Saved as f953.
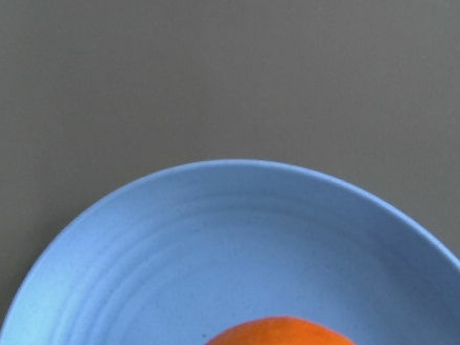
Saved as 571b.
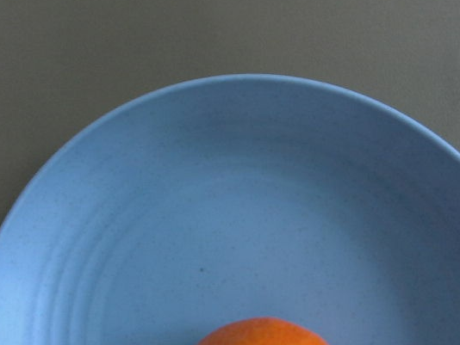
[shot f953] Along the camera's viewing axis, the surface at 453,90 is 8 inches out.
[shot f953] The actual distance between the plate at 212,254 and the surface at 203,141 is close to 2 inches.
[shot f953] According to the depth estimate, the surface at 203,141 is 9 inches from the camera.
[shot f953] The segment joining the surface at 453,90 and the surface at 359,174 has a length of 2 inches.
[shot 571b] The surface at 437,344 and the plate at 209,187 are 4 inches apart.
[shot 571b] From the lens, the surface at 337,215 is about 7 inches away.
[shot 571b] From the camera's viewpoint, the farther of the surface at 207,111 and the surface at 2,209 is the surface at 2,209.
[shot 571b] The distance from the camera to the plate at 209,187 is 7 inches.
